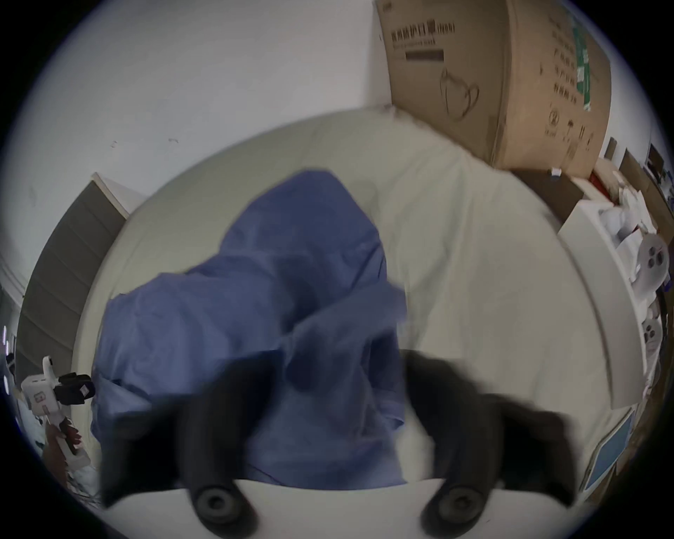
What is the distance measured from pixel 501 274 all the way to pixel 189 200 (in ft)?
2.037

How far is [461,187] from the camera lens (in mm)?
239

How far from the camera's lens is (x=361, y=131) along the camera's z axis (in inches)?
16.42

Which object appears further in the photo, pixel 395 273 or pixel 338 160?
pixel 338 160

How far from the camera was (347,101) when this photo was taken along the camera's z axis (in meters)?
0.596

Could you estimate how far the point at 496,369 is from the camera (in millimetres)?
115

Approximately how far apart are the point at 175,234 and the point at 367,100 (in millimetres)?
802

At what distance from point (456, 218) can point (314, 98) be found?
2.402 feet

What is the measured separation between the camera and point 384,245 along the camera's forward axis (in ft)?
0.666

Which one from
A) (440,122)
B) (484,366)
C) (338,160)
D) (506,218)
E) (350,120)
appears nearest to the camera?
(484,366)

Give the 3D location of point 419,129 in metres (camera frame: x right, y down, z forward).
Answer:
(0.207, -0.352, 0.390)

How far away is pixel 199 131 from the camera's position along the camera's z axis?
56.8 cm

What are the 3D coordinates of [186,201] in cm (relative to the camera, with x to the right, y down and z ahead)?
(-39.0, -17.9, 40.4)

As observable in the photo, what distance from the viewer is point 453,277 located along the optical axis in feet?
0.553

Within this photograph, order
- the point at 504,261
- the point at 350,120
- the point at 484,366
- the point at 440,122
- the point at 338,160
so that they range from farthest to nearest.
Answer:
the point at 350,120 > the point at 440,122 > the point at 338,160 > the point at 504,261 > the point at 484,366

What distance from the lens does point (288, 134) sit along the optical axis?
0.511 metres

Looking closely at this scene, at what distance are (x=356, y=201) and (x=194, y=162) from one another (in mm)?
883

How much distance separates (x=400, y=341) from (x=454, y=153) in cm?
37.0

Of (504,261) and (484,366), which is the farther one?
(504,261)

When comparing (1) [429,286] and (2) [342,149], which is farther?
(2) [342,149]

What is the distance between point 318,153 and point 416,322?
367 mm

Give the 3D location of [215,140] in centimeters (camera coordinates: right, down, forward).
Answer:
(-51.2, -54.4, 62.3)

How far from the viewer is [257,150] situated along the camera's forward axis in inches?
18.88
